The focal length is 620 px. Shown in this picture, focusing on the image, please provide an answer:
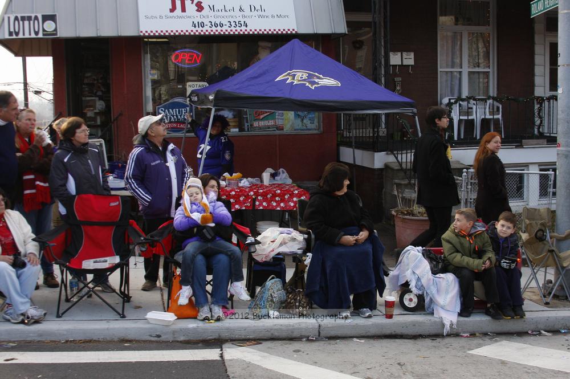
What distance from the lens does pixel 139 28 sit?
10156 millimetres

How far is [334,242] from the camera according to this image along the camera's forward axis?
18.5ft

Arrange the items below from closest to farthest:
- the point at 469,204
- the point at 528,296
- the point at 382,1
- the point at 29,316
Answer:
the point at 29,316 → the point at 528,296 → the point at 469,204 → the point at 382,1

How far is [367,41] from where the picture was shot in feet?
41.0

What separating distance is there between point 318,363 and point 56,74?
7.97 metres

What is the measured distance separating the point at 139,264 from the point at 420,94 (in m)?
7.10

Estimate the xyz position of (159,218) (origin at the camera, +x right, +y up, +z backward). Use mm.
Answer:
(-1297, -301, -6453)

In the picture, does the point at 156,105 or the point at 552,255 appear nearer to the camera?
the point at 552,255

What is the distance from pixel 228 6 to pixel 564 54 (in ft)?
19.2

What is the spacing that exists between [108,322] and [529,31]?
1092cm

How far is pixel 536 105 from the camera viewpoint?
1273 cm

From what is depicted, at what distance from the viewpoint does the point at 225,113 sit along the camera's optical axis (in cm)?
1129

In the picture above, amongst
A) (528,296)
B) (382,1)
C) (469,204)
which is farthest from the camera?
(382,1)

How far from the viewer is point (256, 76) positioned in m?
8.18

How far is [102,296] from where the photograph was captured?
253 inches

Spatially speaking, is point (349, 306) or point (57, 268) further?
point (57, 268)

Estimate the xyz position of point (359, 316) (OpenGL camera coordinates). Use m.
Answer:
(0.70, -1.18, -5.83)

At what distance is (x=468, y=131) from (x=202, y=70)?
5483 mm

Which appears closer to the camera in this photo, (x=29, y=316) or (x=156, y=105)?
(x=29, y=316)

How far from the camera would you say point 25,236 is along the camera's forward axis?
18.7ft

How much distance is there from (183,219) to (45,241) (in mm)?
1224

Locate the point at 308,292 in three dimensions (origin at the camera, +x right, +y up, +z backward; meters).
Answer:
(0.21, -0.95, -5.75)

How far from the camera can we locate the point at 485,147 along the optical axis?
23.0ft
